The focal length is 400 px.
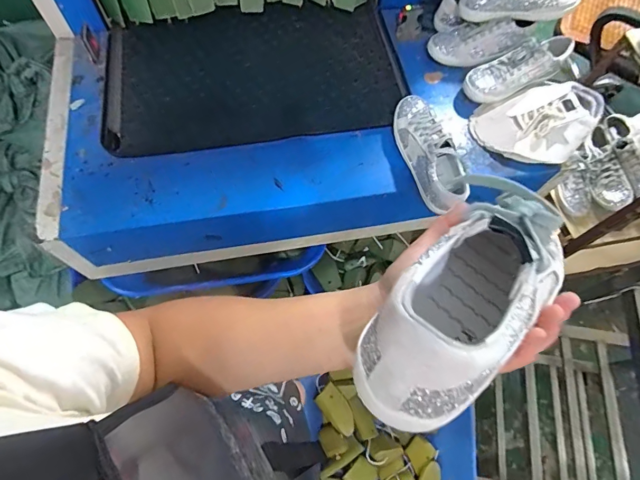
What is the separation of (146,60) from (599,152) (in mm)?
1149

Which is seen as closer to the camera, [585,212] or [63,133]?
[63,133]

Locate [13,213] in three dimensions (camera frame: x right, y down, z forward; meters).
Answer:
(-0.890, -0.076, 1.160)

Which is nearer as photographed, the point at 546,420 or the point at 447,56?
the point at 447,56

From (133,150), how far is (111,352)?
0.612 metres

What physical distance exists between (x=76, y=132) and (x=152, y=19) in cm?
32.2

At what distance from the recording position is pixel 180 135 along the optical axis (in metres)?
0.820

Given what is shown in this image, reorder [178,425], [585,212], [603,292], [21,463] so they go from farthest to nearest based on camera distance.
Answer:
[585,212] → [603,292] → [178,425] → [21,463]

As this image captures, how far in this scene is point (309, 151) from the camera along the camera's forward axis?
783 mm

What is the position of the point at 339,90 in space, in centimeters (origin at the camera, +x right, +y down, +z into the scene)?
(4.2, -32.8, 87.7)

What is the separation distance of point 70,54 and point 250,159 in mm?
482

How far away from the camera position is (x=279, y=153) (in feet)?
2.559

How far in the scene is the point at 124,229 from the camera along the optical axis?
717mm

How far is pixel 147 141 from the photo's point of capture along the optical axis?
0.805m

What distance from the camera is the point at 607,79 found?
181.7 cm

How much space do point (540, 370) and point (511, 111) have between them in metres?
0.908

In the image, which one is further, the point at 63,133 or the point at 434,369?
the point at 63,133

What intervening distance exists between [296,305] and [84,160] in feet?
2.097

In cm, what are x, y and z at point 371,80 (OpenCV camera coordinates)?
(11.7, -36.2, 90.6)

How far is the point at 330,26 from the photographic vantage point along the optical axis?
3.155 ft

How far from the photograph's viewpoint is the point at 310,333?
32.0cm

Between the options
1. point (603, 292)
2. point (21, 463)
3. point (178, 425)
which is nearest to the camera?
point (21, 463)

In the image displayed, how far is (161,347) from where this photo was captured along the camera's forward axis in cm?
32.2
